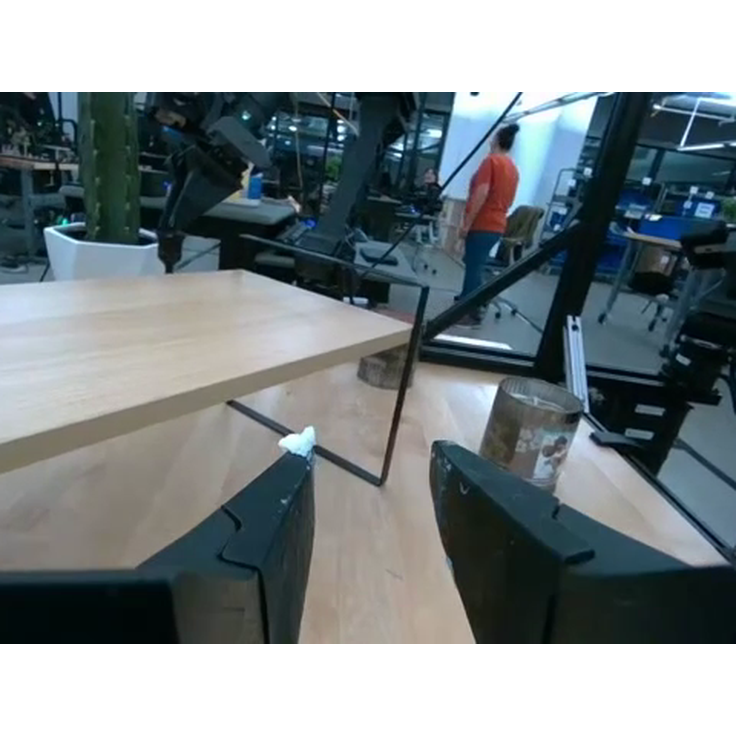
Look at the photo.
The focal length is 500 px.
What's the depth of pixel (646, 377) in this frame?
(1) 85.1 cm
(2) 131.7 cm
1
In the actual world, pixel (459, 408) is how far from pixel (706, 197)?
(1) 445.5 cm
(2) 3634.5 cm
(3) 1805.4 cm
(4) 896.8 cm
1
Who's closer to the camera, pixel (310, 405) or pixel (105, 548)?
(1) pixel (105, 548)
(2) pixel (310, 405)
1
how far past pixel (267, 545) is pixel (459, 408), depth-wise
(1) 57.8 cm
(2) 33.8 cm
1
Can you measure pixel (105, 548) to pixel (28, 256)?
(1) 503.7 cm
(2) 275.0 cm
1
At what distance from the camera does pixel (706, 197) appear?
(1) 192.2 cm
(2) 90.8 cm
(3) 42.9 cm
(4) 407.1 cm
4
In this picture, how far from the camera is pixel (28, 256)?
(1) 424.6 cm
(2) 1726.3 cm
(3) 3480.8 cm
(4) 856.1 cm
1
